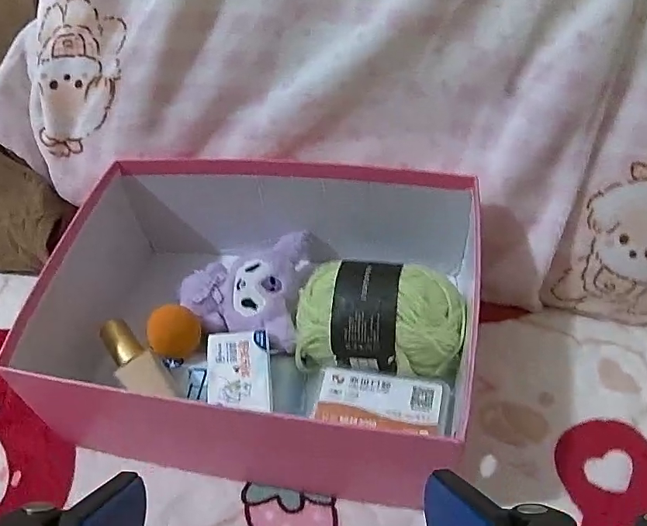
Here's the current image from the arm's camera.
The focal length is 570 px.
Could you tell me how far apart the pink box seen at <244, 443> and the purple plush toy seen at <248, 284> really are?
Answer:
14.9cm
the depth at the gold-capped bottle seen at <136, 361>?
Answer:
38.8cm
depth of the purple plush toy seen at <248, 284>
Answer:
44.0cm
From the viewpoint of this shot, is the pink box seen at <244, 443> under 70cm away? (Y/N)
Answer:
Y
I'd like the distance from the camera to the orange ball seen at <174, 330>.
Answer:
40.9cm
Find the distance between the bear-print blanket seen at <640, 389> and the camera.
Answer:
39.7cm
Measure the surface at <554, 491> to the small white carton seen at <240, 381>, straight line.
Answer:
22.7cm
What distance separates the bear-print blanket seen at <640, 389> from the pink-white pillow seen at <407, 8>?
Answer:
33.2cm
